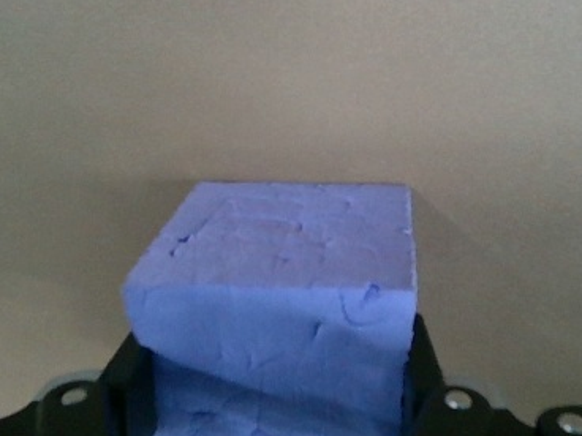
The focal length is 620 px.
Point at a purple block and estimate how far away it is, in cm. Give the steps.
Location: (272, 293)
Edges: (141, 342), (410, 342)
Size in the image = 410 − 141 = 269 px
Physical size ≈ 5.8 cm
Distance = focal length × physical size ÷ size in the image = 620 × 5.8 ÷ 269 = 13.4 cm
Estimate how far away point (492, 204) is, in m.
0.174
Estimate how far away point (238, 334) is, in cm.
12.9
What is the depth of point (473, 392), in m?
0.115
